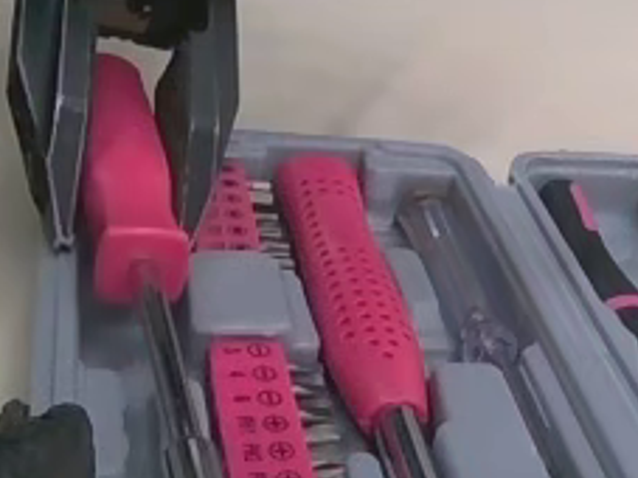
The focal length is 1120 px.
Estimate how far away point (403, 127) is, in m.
0.371
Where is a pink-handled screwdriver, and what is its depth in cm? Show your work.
Pixel: (375, 358)
Opposite edges: (340, 394), (423, 367)
Apparent span = sqrt((423 - 340)^2 + (394 - 367)^2) = 87 px
Physical span ≈ 1.8 cm
Distance = focal length * physical span / apparent span = 1120 * 1.8 / 87 = 23.2 cm
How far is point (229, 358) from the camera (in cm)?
23.0
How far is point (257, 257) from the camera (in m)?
0.253
